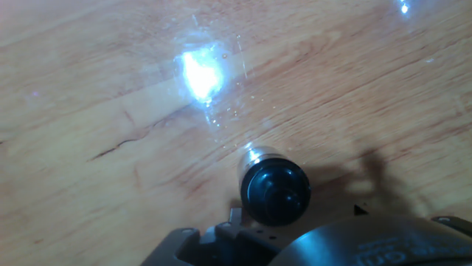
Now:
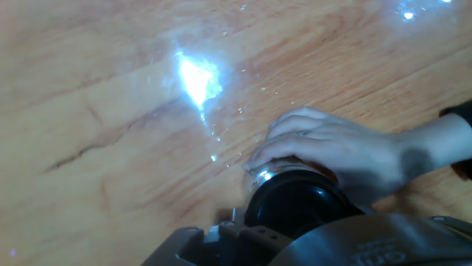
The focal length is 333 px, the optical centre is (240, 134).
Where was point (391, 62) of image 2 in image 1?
[348, 77]
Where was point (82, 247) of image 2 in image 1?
[120, 214]
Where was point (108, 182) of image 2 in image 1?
[138, 166]
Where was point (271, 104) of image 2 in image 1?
[258, 108]
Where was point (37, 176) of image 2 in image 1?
[86, 162]
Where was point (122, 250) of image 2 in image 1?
[149, 216]
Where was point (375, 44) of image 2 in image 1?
[336, 63]
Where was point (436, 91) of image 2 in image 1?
[382, 98]
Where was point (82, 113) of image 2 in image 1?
[119, 115]
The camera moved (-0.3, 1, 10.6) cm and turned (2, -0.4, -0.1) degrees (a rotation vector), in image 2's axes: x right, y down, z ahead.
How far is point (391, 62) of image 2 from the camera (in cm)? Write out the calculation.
In image 1: (348, 77)
Lens distortion: small
Without the rotation = (348, 77) rotated by (-2, 0.4, 0.1) degrees = (350, 89)
Shift in x = 350 - 391 = -41 px
Pixels from centre = 350 - 240 = 110 px
Depth = (focal length · move right - pixels from centre · move ahead) / shift = (333 · (-0.3) - 110 · 10.6) / (-41) = (-99.9 - 1166) / (-41) = -1265.9 / (-41) = 30.9 cm
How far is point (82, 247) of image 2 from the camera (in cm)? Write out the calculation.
In image 1: (120, 214)
Lens distortion: small
Without the rotation = (120, 214) rotated by (-2, 0.4, 0.1) degrees = (121, 226)
Shift in x = 121 - 82 = 39 px
Pixels from centre = 121 - 240 = -119 px
Depth = (focal length · move right - pixels from centre · move ahead) / shift = (333 · (-0.3) - (-119) · 10.6) / 39 = (-99.9 - (-1261.4)) / 39 = 1161.5 / 39 = 29.8 cm
